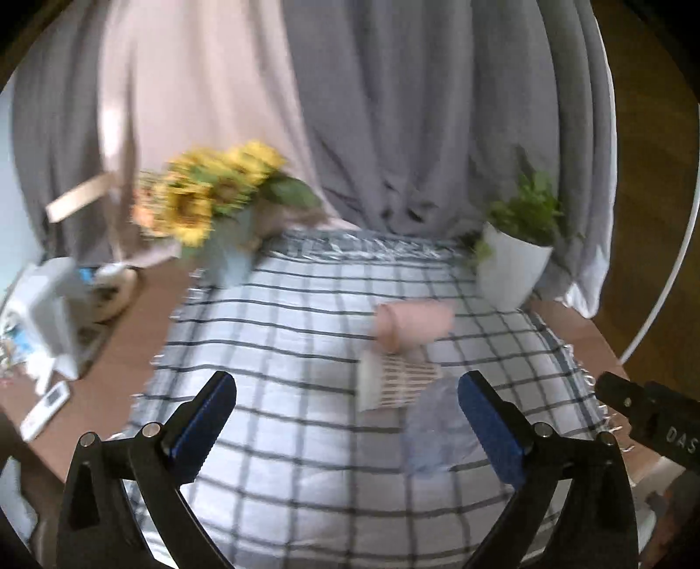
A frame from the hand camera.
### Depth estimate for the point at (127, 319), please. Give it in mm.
428

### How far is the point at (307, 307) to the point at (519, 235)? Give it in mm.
415

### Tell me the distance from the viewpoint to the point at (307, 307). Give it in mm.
472

